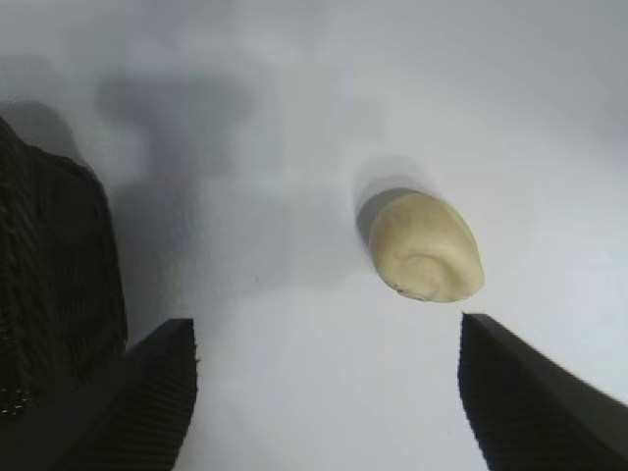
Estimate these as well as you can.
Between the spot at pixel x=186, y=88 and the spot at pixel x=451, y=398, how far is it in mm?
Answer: 244 mm
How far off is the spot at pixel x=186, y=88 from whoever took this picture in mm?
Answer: 316 mm
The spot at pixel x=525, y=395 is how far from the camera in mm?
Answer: 88 mm
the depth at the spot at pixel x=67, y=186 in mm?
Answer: 266 mm
